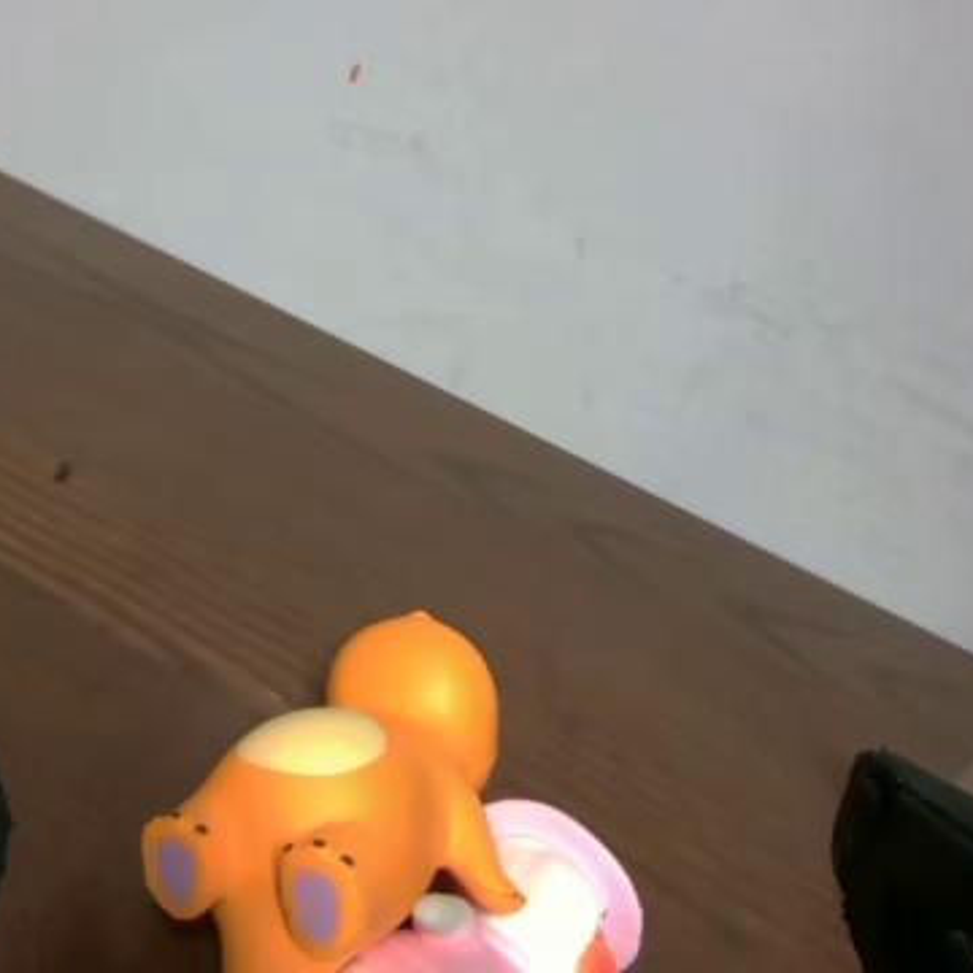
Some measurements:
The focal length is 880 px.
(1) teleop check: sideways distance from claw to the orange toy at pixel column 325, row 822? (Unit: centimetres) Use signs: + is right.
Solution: -1.9
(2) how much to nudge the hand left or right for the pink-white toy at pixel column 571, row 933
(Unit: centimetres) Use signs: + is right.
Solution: 4.5
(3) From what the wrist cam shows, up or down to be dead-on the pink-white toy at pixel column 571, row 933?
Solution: down
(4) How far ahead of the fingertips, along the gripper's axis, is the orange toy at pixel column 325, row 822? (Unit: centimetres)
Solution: 8.4
